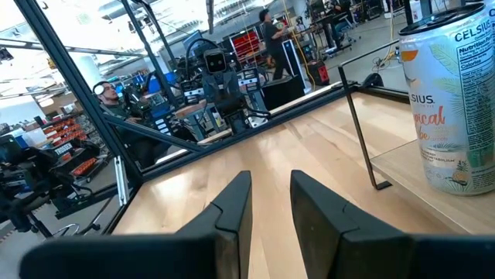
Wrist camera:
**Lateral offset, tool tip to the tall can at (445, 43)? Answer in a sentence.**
The left/right gap between the gripper fingers and the tall can at (445, 43) measures 133 millimeters to the right.

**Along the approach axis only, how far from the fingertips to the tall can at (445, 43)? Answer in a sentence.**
Measured along the approach axis, the fingertips are short of the tall can at (445, 43) by 99 millimeters.

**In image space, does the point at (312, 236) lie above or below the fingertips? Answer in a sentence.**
In the frame, the point at (312, 236) is below the fingertips.

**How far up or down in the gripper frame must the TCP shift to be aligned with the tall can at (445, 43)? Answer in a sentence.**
The up/down move of the end effector in its own frame that lines it up with the tall can at (445, 43) is 58 millimeters up.

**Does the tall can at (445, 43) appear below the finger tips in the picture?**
No.

